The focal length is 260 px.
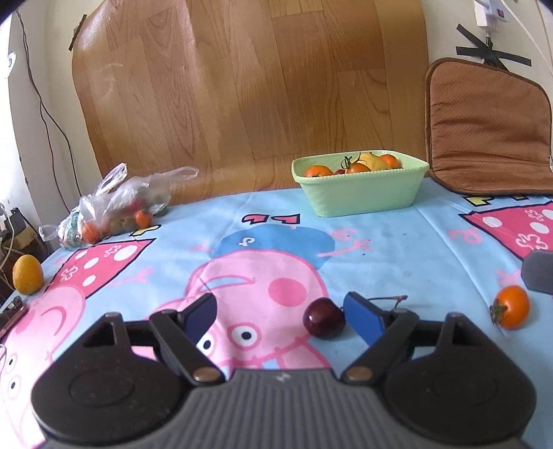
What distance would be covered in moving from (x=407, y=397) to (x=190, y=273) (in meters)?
0.23

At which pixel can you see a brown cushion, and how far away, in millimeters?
[490,127], 347 millimeters

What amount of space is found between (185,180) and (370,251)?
1.289 feet

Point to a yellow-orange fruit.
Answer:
(27, 274)

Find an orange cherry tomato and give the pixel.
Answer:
(511, 307)

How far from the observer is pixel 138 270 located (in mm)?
266

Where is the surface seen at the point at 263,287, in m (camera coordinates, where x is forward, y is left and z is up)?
(0.208, 0.015, -0.042)

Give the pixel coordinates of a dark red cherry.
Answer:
(323,322)

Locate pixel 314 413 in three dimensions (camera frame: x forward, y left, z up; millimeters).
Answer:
(44, -7, -37)

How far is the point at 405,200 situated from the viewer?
291 mm

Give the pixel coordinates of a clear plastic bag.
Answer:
(114, 207)

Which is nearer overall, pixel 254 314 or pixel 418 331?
pixel 418 331

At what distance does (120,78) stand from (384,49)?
53.2cm

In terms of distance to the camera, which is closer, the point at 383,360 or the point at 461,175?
the point at 383,360

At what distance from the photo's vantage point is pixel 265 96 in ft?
1.33

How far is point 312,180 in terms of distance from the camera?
0.897 feet

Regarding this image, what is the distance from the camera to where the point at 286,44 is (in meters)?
0.34

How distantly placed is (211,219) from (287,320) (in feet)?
0.77

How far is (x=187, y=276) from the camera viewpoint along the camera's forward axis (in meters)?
0.24

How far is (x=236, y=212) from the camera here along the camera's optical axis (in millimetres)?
373

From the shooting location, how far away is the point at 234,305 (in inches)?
7.64

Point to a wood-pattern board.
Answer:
[249,86]

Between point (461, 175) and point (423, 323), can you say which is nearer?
point (423, 323)
